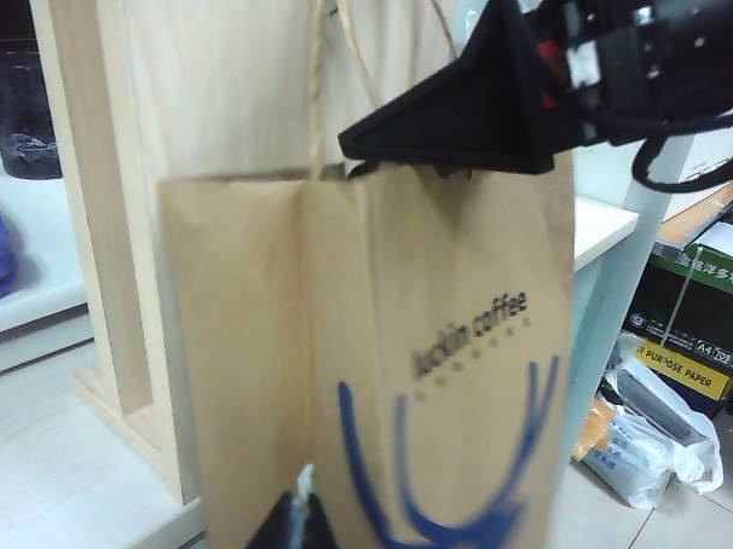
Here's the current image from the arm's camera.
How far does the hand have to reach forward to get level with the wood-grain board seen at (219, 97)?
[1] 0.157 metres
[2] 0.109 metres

1

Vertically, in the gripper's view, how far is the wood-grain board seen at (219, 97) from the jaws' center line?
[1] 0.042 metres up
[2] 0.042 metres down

1

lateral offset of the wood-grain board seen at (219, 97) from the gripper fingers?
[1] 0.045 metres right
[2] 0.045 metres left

2

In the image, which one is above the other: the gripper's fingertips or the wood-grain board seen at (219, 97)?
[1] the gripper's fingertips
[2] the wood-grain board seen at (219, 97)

2

